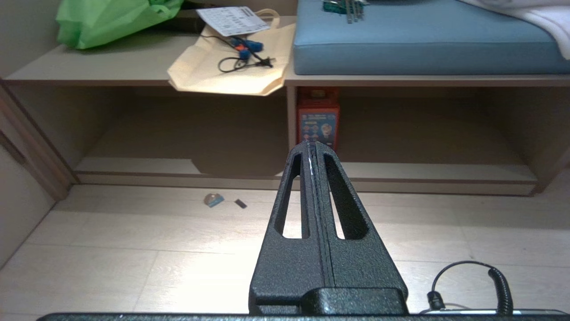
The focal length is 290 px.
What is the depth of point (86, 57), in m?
0.858
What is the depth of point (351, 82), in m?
0.715
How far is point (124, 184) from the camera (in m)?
1.047
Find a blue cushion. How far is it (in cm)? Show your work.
Position in the image: (418, 37)
Edge pixels: (295, 37), (551, 37)
Span in the image = 551 - 295 = 256 px
Real span: about 58.3 cm
Distance = focal length * real span / span in the image = 290 * 58.3 / 256 = 66.0 cm
